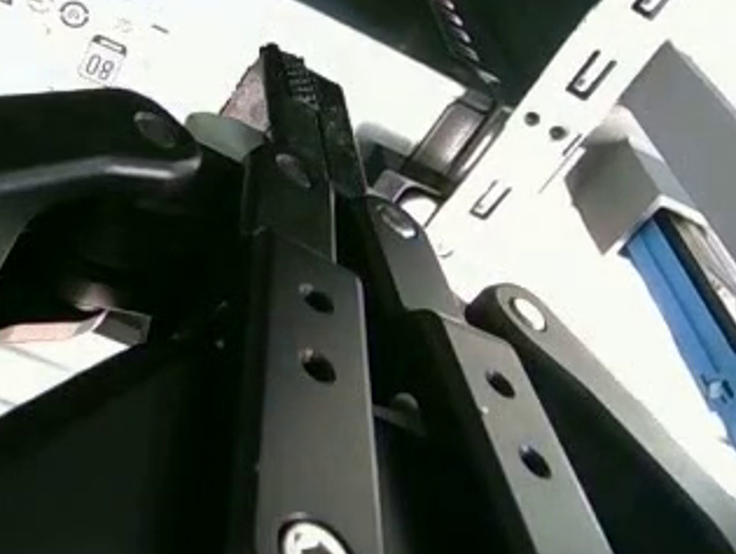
Of point 424,421 and point 594,73, the one sitting further away is point 594,73.
Weighing point 283,71 against point 550,57 for camera distance, the nearer is point 283,71.
From where the picture was taken, point 554,305 is about 479 mm away.
A string stretched from point 283,71 to point 424,421 would measure 79 mm.
From where the picture was taken, point 505,209 is about 228 mm away.
